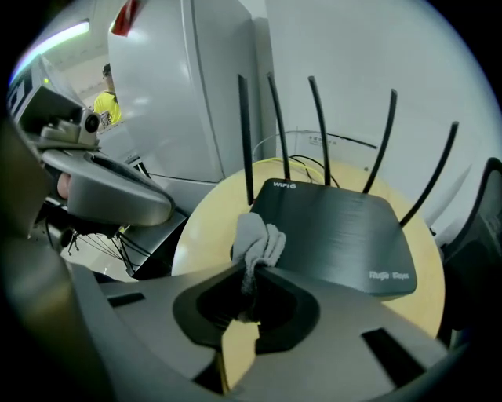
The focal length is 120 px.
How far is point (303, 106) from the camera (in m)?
0.353
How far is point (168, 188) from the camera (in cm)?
54.3
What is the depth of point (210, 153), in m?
0.316
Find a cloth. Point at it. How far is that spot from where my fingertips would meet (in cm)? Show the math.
Where the fingertips would meet: pixel (243, 255), depth ≈ 10.7 cm
Cloth: pixel (258, 239), depth ≈ 12.2 cm
Ahead = object depth − fingertip depth = 12.2 − 10.7 = 1.5 cm
Right of the fingertips ≈ 1.5 cm
Down from the fingertips ≈ -1.0 cm
Straight-line distance = √(ahead² + right² + down²) = √(1.5² + 1.5² + (-1.0)²) = 2.3 cm
